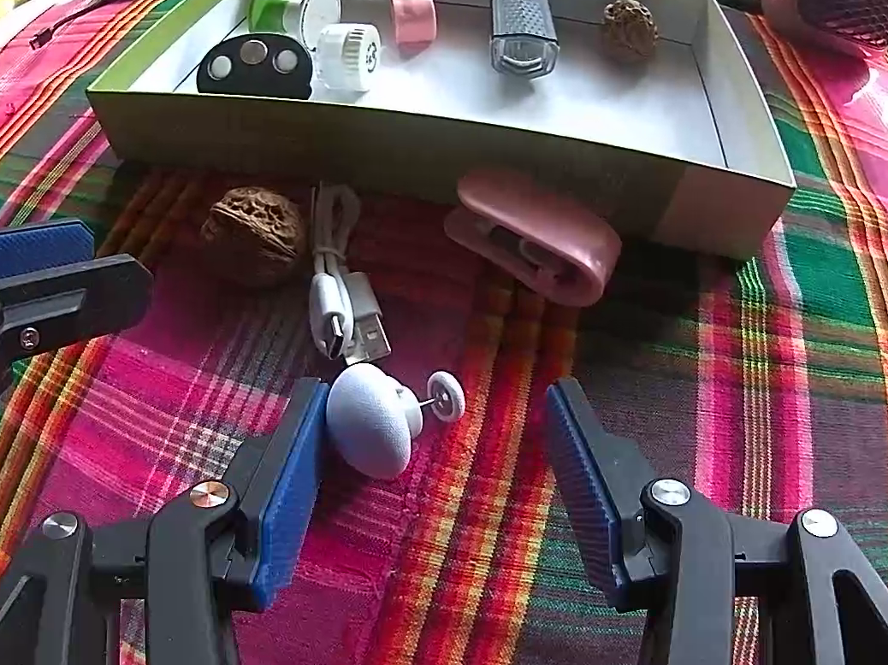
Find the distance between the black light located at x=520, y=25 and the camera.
19.6cm

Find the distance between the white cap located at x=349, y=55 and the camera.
18.4cm

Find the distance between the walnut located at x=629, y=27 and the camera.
20.3cm

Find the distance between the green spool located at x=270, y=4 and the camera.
20.9cm

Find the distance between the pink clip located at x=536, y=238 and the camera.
13.1cm

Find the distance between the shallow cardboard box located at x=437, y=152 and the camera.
14.8cm

